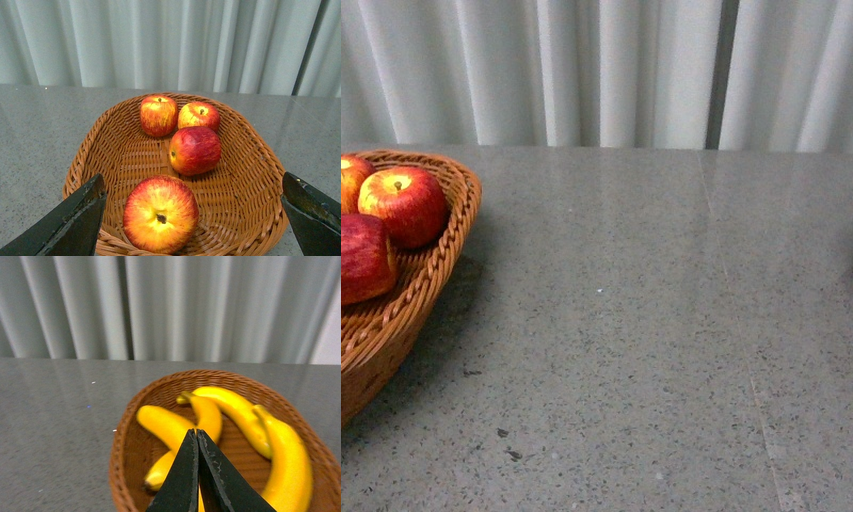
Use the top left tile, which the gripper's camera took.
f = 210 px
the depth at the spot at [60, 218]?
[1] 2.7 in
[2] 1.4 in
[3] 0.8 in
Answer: [1]
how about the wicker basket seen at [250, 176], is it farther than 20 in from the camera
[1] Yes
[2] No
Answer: [2]
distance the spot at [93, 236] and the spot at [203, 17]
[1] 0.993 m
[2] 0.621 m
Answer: [2]
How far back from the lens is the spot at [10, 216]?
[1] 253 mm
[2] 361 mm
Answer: [1]
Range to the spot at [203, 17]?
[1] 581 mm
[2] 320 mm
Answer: [1]
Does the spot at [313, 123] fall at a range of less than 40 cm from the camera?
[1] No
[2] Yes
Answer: [1]
